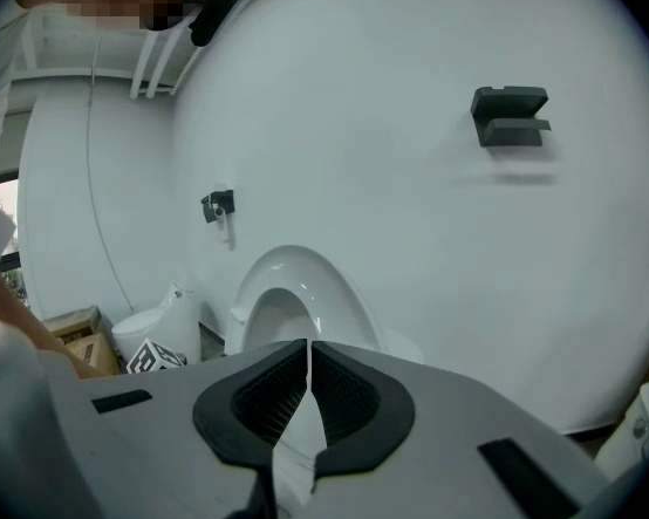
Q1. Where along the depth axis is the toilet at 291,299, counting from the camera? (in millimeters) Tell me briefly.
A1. The distance between the lens and the toilet at 291,299 is 269 millimeters.

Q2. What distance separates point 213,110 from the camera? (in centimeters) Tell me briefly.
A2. The distance between the lens and point 213,110 is 74.4 centimeters.

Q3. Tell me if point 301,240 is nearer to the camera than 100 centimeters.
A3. Yes.

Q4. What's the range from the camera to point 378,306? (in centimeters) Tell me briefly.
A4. Along the camera's viewing axis, point 378,306 is 49.9 centimeters out.

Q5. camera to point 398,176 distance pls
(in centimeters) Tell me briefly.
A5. Point 398,176 lies at roughly 40.3 centimeters from the camera.

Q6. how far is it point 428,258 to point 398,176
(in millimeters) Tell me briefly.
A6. Taking depth into account, point 428,258 and point 398,176 are 215 millimeters apart.

